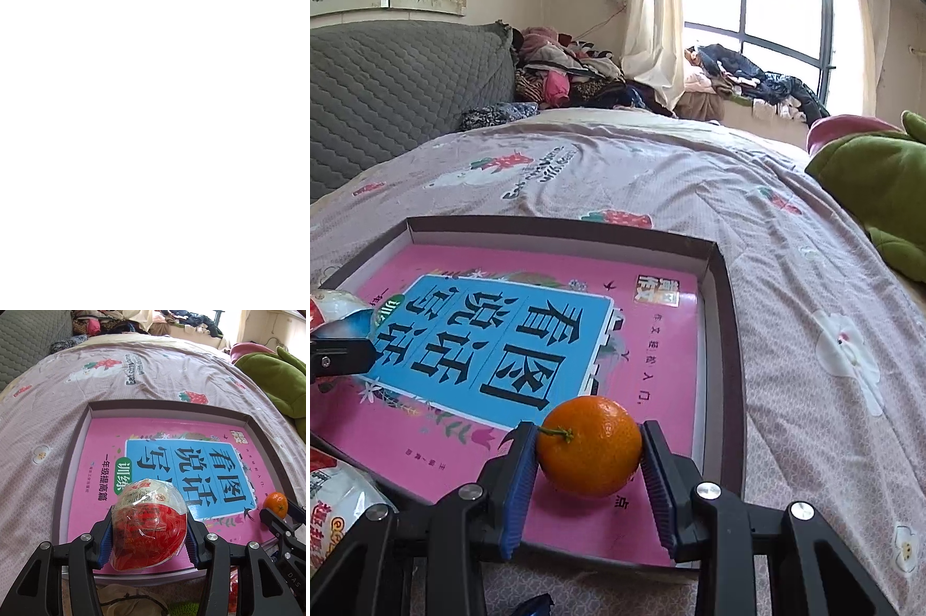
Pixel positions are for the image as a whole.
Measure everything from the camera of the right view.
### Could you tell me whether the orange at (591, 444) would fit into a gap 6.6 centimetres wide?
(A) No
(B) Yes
(B) Yes

